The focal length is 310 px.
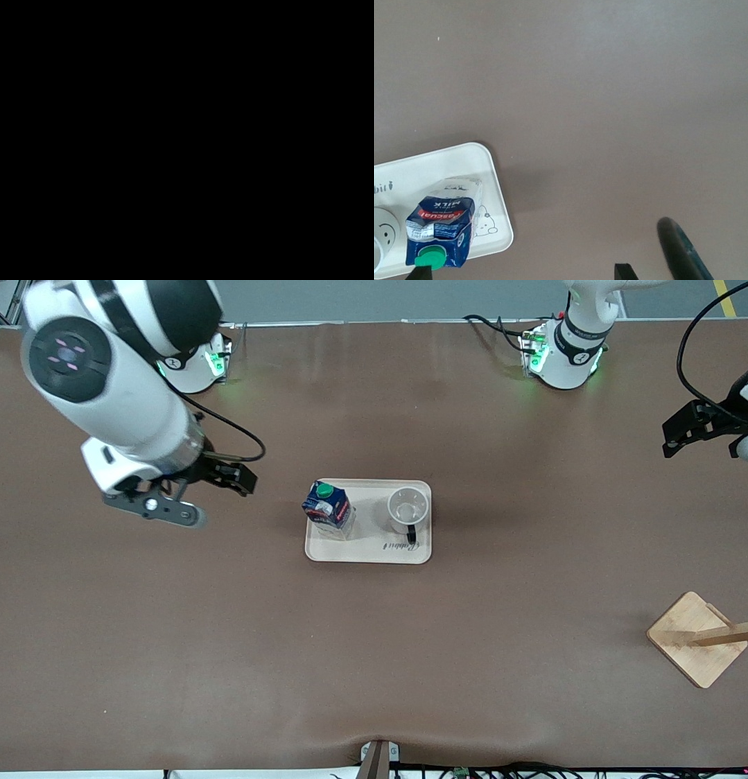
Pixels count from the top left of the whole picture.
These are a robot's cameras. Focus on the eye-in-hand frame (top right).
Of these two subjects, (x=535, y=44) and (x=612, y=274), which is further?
(x=612, y=274)

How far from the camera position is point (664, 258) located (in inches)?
24.76

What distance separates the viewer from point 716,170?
59.8 centimetres

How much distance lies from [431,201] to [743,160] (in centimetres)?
56.0

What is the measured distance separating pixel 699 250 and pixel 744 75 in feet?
1.146

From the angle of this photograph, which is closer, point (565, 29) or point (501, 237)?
point (565, 29)

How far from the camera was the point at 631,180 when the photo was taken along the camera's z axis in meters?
0.585

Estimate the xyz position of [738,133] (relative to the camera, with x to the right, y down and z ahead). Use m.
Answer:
(0.328, -0.012, 0.587)

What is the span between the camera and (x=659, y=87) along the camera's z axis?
55.4cm

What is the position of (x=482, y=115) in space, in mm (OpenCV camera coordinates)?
(-136, -43, 531)

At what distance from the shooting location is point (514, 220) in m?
0.577

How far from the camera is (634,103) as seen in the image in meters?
0.555

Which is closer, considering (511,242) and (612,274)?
(511,242)

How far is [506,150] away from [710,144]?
37.7 centimetres

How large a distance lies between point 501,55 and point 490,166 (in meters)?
0.190

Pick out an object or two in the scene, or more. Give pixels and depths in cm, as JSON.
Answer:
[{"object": "tray", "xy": [490, 172], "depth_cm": 54.7}]

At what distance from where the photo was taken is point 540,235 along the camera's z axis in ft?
1.936

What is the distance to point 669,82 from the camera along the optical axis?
55.4cm
